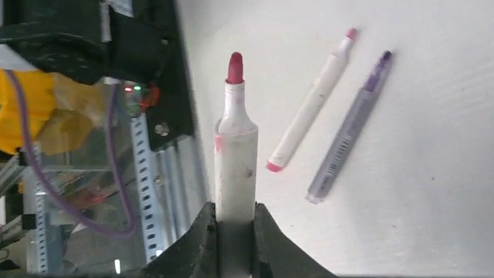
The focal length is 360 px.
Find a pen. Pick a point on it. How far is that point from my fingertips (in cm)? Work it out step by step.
Where the fingertips would meet: at (236, 211), depth ≈ 14.9 cm
Pen: at (361, 109), depth ≈ 22.3 cm
Forward = object depth - fingertip depth = 22.3 - 14.9 = 7.4 cm
Right of the fingertips ≈ 7.7 cm
Down from the fingertips ≈ -5.4 cm
Straight-line distance = √(forward² + right² + down²) = √(7.4² + 7.7² + (-5.4)²) = 12.0 cm
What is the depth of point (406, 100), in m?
0.21
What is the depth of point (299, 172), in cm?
26.1
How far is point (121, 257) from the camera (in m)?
0.45
